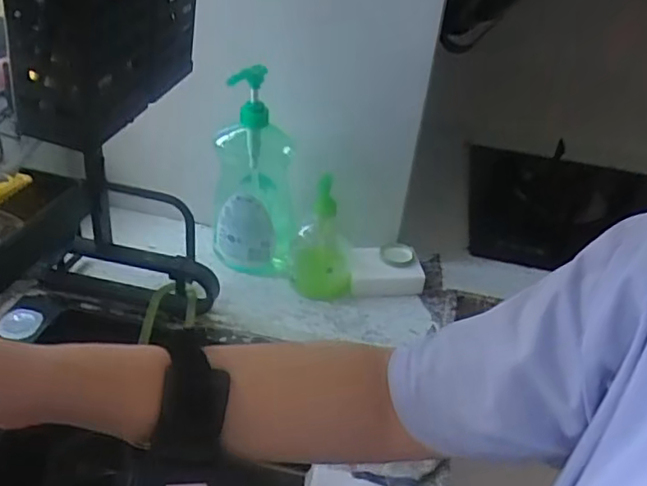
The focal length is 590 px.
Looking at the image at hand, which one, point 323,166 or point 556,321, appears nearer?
point 556,321

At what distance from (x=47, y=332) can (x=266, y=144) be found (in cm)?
35.4

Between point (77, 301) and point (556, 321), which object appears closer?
point (556, 321)

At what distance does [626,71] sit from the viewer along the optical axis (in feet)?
3.654

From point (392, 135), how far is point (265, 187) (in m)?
0.189

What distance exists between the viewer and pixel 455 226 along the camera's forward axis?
1.609 metres

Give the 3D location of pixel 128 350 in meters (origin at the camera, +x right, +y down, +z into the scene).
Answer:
(-0.111, 0.061, 0.334)

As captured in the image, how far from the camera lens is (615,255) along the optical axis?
27.8cm

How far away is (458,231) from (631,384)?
4.568 feet

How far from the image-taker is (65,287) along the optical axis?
75.7cm

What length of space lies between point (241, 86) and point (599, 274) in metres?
0.514

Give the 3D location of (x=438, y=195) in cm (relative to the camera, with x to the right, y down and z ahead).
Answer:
(29.6, -12.1, 150.1)

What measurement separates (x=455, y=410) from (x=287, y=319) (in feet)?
1.473

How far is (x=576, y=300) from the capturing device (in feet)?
0.916

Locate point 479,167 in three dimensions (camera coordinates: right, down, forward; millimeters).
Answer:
(300, -146, 1124)

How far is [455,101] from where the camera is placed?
4.181ft

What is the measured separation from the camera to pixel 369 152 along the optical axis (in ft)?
2.643

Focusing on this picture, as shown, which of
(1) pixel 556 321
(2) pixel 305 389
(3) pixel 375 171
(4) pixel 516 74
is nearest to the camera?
(1) pixel 556 321

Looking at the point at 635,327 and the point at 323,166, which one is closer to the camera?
the point at 635,327

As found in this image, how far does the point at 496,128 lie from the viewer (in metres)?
1.470

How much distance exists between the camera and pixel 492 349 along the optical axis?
12.13 inches

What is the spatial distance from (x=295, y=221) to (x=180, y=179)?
0.210 m

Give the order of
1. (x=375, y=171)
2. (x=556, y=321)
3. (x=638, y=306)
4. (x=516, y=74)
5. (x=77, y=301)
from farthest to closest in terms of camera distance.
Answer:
(x=516, y=74) → (x=375, y=171) → (x=77, y=301) → (x=556, y=321) → (x=638, y=306)
